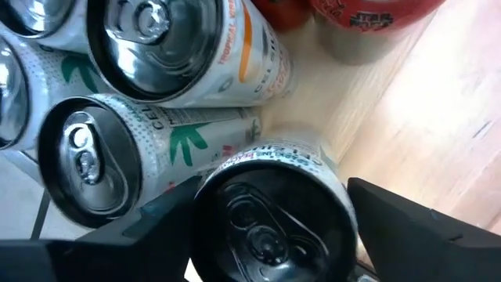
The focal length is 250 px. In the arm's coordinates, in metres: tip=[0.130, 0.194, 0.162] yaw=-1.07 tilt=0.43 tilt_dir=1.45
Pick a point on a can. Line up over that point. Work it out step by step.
Can: pixel (274, 227)
Spot straight below the gripper: (276, 187)
Offset right in the image ≈ 0.007 m
Offset up in the image ≈ -0.004 m
Image right, in the arm's axes = (cos(yaw), sin(yaw)) = (cos(-1.07), sin(-1.07)) = (0.480, -0.877)
Image up, in the arm's axes = (-sin(yaw), cos(yaw)) = (0.877, 0.480)
Move = offset right × image right + offset up × image up = 0.007 × (0.480, -0.877) + (-0.004) × (0.877, 0.480) = (0.000, -0.008) m
New position = tip + move = (0.130, 0.194) + (0.000, -0.008) = (0.130, 0.186) m
Length of the move = √(0.000² + (-0.008)²) = 0.008 m
Lined up before moving (within 0.02 m)? 0.008 < 0.02, so yes
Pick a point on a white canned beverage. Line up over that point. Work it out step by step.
White canned beverage: pixel (185, 53)
Spot straight below the gripper: (276, 187)
Offset right in the image ≈ -0.021 m
Offset up in the image ≈ 0.051 m
Image right, in the arm's axes = (cos(yaw), sin(yaw)) = (cos(-1.07), sin(-1.07)) = (0.480, -0.877)
Image up, in the arm's axes = (-sin(yaw), cos(yaw)) = (0.877, 0.480)
Move = offset right × image right + offset up × image up = -0.021 × (0.480, -0.877) + 0.051 × (0.877, 0.480) = (0.035, 0.043) m
New position = tip + move = (0.130, 0.194) + (0.035, 0.043) = (0.165, 0.237) m
Length of the move = √(0.035² + 0.043²) = 0.055 m
Lined up before moving (within 0.02 m)? 0.055 ≥ 0.02, so no
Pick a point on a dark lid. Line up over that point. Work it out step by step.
Dark lid: pixel (153, 36)
Spot straight below the gripper: (276, 187)
Offset right in the image ≈ -0.031 m
Offset up in the image ≈ 0.057 m
Image right, in the arm's axes = (cos(yaw), sin(yaw)) = (cos(-1.07), sin(-1.07)) = (0.480, -0.877)
Image up, in the arm's axes = (-sin(yaw), cos(yaw)) = (0.877, 0.480)
Move = offset right × image right + offset up × image up = -0.031 × (0.480, -0.877) + 0.057 × (0.877, 0.480) = (0.035, 0.055) m
New position = tip + move = (0.130, 0.194) + (0.035, 0.055) = (0.165, 0.249) m
Length of the move = √(0.035² + 0.055²) = 0.065 m
Lined up before moving (within 0.02 m)? 0.065 ≥ 0.02, so no
